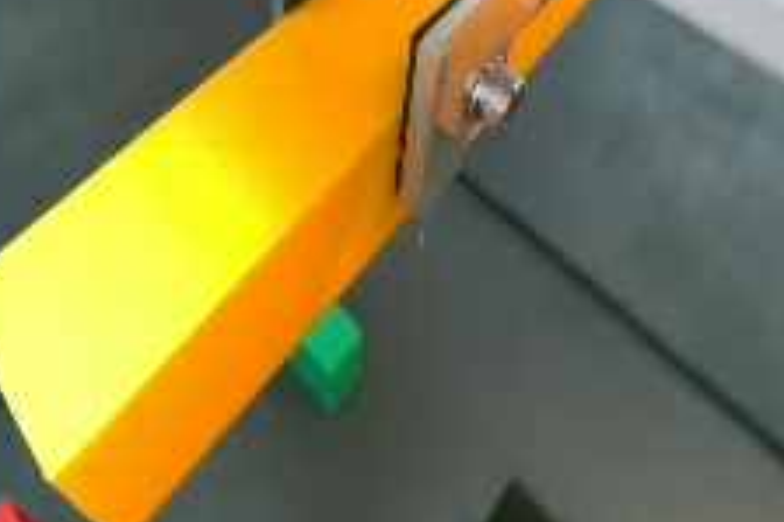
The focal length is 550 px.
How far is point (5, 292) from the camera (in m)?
0.111
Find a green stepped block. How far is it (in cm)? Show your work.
Position in the image: (327, 359)
Endpoints: (308, 384), (358, 335)
Apparent span = sqrt((358 - 308)**2 + (384 - 335)**2) = 70 px
True span ~ 4.4 cm
Depth = focal length * true span / apparent span = 550 * 4.4 / 70 = 34.6 cm
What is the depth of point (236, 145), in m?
0.128
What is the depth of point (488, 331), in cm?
39.8
